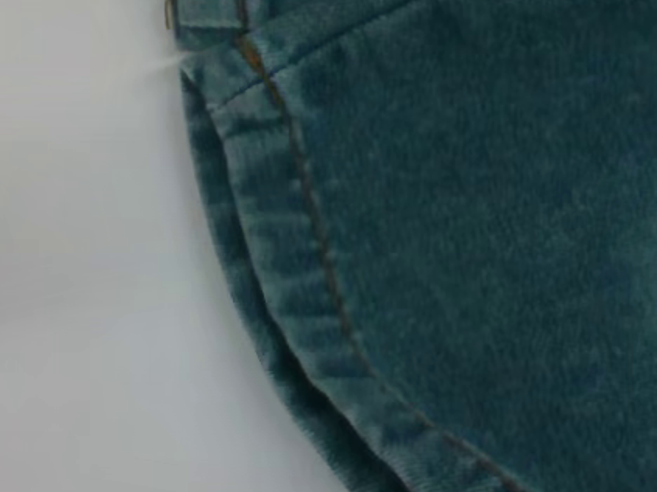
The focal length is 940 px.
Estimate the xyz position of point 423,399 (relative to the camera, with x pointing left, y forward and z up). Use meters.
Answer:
(-0.021, 0.211, -0.034)

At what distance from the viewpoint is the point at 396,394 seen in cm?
21.3

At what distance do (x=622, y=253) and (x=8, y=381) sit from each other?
144 millimetres

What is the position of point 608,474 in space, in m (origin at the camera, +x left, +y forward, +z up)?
(-0.059, 0.200, -0.048)

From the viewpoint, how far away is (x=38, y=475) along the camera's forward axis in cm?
22.5

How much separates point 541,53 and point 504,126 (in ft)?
0.060

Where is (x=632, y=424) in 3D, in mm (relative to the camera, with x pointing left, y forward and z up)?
(-65, 201, -38)

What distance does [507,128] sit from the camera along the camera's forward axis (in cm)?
21.4

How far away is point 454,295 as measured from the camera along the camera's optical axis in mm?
211

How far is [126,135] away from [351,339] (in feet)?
0.234

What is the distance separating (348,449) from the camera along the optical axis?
216 mm

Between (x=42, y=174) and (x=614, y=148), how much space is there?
132 mm

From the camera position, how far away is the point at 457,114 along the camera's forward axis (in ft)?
0.707

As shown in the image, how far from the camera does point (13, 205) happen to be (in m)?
0.227

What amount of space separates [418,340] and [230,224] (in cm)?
5.2

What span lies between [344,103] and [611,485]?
0.102m

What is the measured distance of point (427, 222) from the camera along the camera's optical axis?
215 mm

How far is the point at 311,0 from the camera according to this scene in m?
0.215
